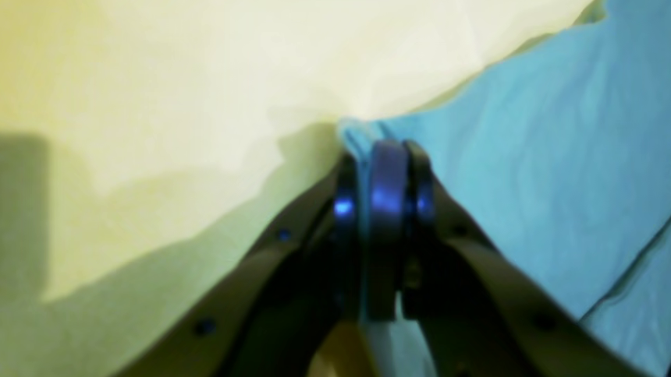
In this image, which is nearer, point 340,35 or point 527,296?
point 527,296

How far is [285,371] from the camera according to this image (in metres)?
0.081

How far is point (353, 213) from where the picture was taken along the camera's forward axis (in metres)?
0.099

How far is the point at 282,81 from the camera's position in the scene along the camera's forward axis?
13.6cm

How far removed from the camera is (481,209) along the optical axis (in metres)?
0.166

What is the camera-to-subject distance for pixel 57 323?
111 millimetres

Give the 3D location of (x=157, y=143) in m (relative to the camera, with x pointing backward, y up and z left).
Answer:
(-0.120, 0.012, 0.047)

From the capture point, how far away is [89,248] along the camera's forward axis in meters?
0.114

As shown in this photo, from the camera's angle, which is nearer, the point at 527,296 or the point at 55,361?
the point at 527,296

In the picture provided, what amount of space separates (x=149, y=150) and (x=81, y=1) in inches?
1.51

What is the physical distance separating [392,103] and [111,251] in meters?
0.103

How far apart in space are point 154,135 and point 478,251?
3.52 inches

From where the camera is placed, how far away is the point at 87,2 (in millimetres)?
110

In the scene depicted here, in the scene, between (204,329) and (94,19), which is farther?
(94,19)

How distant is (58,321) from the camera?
0.366 feet

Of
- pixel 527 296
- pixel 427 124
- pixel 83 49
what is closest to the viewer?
pixel 527 296

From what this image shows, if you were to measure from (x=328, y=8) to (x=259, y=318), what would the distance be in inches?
4.26

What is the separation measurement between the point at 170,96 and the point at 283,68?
0.035m

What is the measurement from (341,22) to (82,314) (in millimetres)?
115

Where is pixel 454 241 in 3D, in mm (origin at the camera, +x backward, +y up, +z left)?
(-84, -11, -24)

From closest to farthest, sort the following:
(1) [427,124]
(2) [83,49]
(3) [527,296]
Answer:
(3) [527,296]
(2) [83,49]
(1) [427,124]

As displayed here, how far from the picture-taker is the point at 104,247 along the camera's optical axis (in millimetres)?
115

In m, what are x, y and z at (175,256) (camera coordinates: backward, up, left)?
(-0.124, -0.019, 0.045)
